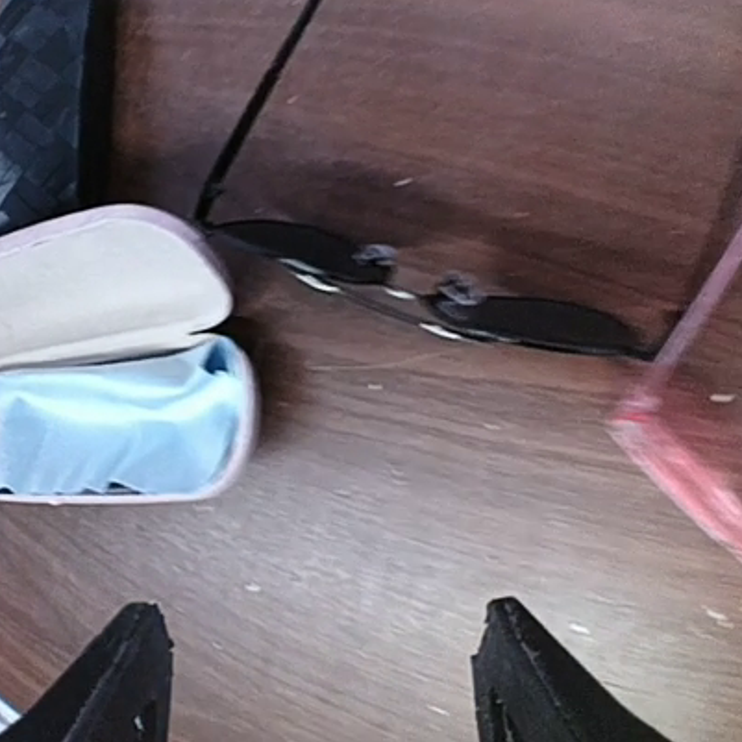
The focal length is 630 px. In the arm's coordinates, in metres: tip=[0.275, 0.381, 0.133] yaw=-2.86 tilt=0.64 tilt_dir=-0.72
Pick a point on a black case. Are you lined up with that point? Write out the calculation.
Black case: pixel (45, 108)
Spot straight below the gripper: (452, 494)
Gap right in the image ≈ -0.152 m
Gap up in the image ≈ 0.151 m
Image right, in the arm's axes = (cos(yaw), sin(yaw)) = (cos(-2.86), sin(-2.86)) = (-0.961, -0.278)
Image up, in the arm's axes = (-sin(yaw), cos(yaw)) = (0.278, -0.961)
Move = gap right · image right + gap up · image up = -0.152 · (-0.961, -0.278) + 0.151 · (0.278, -0.961) = (0.188, -0.103) m
Goal = tip + move = (0.275, 0.381) + (0.188, -0.103) = (0.463, 0.278) m
Distance to move = √(0.188² + (-0.103)²) = 0.214 m
Lined up (within 0.02 m)? 0.214 ≥ 0.02, so no
